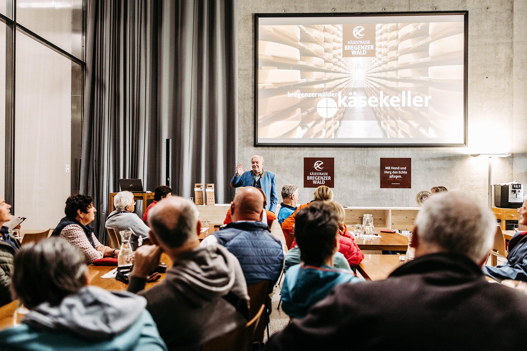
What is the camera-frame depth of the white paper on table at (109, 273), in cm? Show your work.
Edge pixels: (100, 277), (117, 268)
Real size parallel to the image plane: about 12.3 cm
Size in pixels = sqrt((117 - 100)^2 + (277 - 268)^2) = 19 px
Focal length: about 340 px
Distance from the camera = focal length * real size / size in pixels = 340 * 12.3 / 19 = 220.1 cm
